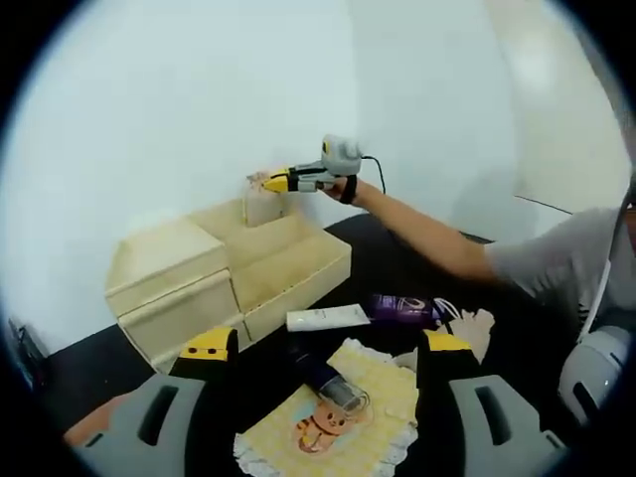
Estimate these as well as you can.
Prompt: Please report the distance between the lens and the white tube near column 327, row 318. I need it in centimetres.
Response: I'd say 26.7 centimetres.

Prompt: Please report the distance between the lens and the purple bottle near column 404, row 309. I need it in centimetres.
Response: I'd say 25.5 centimetres.

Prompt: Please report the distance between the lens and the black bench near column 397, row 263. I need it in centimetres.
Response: I'd say 41.9 centimetres.

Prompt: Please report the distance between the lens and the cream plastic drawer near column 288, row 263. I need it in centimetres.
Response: I'd say 34.3 centimetres.

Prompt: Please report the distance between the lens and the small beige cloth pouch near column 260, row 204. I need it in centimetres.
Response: I'd say 39.4 centimetres.

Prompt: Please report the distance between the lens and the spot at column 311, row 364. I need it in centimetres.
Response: I'd say 17.3 centimetres.

